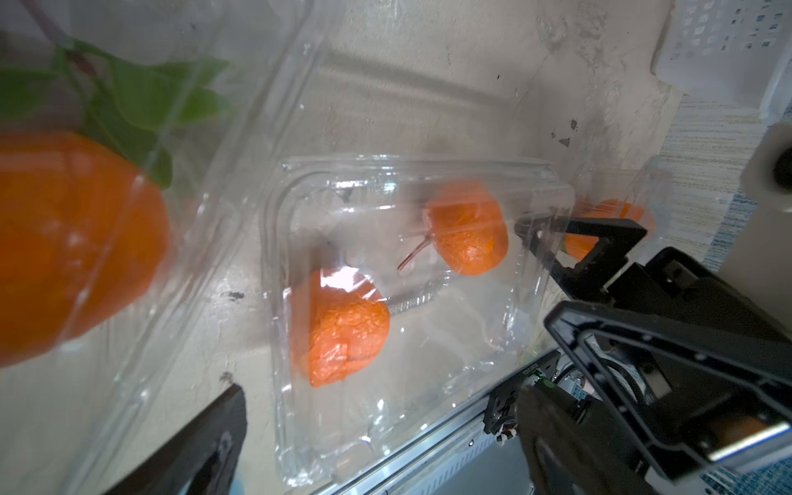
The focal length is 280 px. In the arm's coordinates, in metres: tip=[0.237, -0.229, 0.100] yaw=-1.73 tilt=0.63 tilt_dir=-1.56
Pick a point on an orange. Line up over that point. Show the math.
Orange: at (345, 313)
Where the gripper would land: (326, 323)
Offset right in the picture ≈ 0.011 m
Offset up in the picture ≈ 0.001 m
Picture right, in the arm's axes = (cos(yaw), sin(yaw)) = (cos(-1.73), sin(-1.73)) = (-0.159, -0.987)
Picture up, in the arm's axes = (-sin(yaw), cos(yaw)) = (0.987, -0.159)
Move = offset right · picture right + offset up · picture up = 0.011 · (-0.159, -0.987) + 0.001 · (0.987, -0.159) = (-0.001, -0.011) m
New position = tip + move = (0.237, -0.229) + (-0.001, -0.011) = (0.236, -0.240) m
Length of the move = √((-0.001)² + (-0.011)²) = 0.011 m
Already lined up (within 0.02 m)? 0.011 < 0.02, so yes
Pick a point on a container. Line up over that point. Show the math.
Container: at (350, 213)
Where the gripper would land: (326, 323)
Offset right in the picture ≈ 0.031 m
Offset up in the picture ≈ 0.038 m
Picture right, in the arm's axes = (cos(yaw), sin(yaw)) = (cos(-1.73), sin(-1.73)) = (-0.159, -0.987)
Picture up, in the arm's axes = (-sin(yaw), cos(yaw)) = (0.987, -0.159)
Move = offset right · picture right + offset up · picture up = 0.031 · (-0.159, -0.987) + 0.038 · (0.987, -0.159) = (0.033, -0.037) m
New position = tip + move = (0.237, -0.229) + (0.033, -0.037) = (0.270, -0.266) m
Length of the move = √(0.033² + (-0.037)²) = 0.050 m
Already lined up (within 0.02 m)? 0.050 ≥ 0.02, so no
